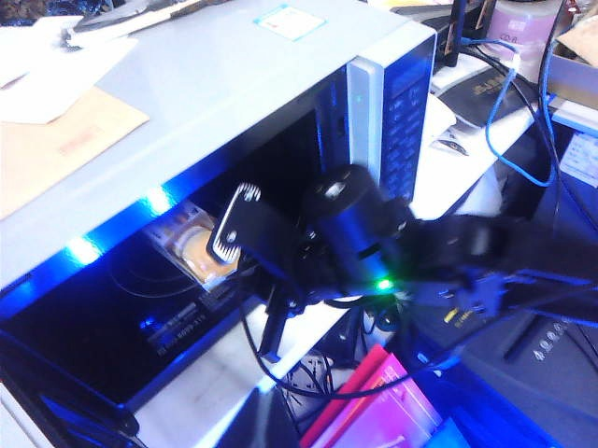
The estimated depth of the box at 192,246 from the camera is 46.8cm.
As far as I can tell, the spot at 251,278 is 42.4cm from the camera.
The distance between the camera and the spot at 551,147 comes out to 71.5cm.
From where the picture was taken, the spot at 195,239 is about 47.1cm away.
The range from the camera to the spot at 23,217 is 29.0cm.
